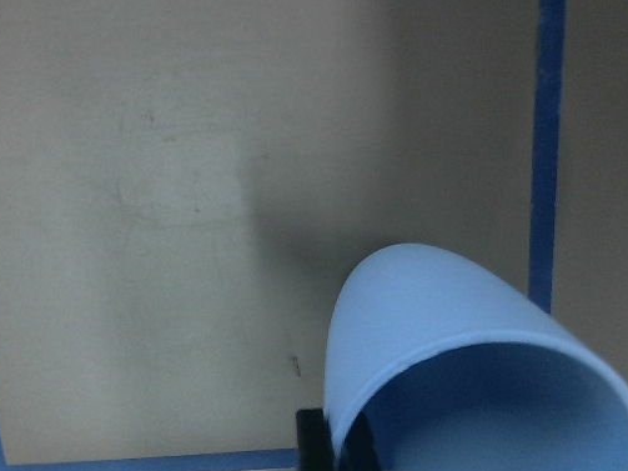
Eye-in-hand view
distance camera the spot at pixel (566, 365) Looks like 17.0 cm.
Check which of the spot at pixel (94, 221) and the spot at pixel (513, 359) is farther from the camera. The spot at pixel (94, 221) is farther.
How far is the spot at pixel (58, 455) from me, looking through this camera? That's 25.4 cm.
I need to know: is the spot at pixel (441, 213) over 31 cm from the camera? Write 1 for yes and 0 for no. 0
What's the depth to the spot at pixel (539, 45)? It's 22.1 cm away.
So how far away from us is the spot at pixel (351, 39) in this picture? 21.7 cm.
